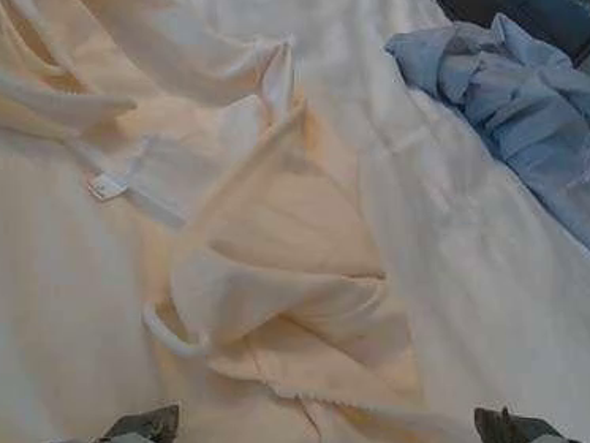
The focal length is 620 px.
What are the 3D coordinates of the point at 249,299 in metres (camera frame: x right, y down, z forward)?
(-0.018, 0.031, 0.241)

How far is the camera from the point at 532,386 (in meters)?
0.382

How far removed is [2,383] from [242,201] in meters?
0.145

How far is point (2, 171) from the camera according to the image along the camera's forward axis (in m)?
0.244

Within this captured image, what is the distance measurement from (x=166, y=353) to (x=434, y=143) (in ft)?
1.361

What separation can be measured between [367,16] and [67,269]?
0.701 metres

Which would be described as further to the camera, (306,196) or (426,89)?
(426,89)

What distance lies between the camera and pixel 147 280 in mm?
248

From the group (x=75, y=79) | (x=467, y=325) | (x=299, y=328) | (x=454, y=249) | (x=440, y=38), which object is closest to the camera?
(x=299, y=328)

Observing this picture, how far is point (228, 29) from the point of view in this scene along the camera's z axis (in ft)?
1.557

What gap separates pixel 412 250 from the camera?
0.409 meters

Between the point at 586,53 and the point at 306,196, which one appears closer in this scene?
the point at 306,196

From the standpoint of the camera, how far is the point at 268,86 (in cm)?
42.1

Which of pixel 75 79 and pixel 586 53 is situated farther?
pixel 586 53

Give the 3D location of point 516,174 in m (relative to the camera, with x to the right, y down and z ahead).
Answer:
(0.270, -0.056, 0.762)

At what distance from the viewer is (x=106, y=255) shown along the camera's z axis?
0.804 feet

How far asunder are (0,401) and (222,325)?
0.081 meters

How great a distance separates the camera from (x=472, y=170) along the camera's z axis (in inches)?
24.96

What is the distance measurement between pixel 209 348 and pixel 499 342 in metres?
0.237

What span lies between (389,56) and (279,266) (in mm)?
538

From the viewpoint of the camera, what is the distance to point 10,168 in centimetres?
24.8

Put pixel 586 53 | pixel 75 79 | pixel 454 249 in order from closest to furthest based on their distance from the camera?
pixel 75 79 → pixel 454 249 → pixel 586 53

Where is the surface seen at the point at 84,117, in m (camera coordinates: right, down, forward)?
(-0.096, -0.047, 0.287)
